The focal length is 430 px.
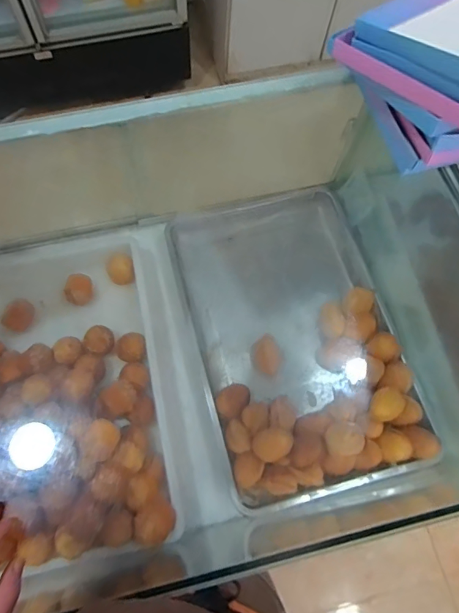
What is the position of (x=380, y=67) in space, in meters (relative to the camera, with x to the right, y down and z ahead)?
(0.190, -0.303, 0.541)

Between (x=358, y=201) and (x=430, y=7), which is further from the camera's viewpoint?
(x=358, y=201)

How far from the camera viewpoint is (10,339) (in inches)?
32.78

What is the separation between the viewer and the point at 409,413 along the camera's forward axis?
806 mm

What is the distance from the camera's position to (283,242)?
966mm

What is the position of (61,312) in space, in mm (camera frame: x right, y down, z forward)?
(-354, 10, 895)

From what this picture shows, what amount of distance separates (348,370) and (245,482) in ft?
0.94

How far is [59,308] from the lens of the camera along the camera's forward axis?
0.90 meters

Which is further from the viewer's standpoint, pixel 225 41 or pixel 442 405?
pixel 225 41

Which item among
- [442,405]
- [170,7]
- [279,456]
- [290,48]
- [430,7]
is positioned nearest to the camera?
[430,7]

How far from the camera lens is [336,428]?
0.77 meters

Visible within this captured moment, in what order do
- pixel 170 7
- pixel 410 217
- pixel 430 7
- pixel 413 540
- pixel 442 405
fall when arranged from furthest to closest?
pixel 170 7
pixel 413 540
pixel 410 217
pixel 442 405
pixel 430 7

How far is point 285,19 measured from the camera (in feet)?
5.49

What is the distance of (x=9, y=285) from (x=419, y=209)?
95.4cm

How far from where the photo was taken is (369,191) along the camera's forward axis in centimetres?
95.1

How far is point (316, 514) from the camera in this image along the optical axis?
0.76m

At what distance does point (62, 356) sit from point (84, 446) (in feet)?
0.66

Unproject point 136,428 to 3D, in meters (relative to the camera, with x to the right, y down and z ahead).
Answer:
(-0.167, 0.217, 0.782)

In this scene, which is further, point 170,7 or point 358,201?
point 170,7

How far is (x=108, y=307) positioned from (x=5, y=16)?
127.4cm

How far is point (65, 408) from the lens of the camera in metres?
0.74

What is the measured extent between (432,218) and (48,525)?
1.01 meters

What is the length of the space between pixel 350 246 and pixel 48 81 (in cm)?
147.3
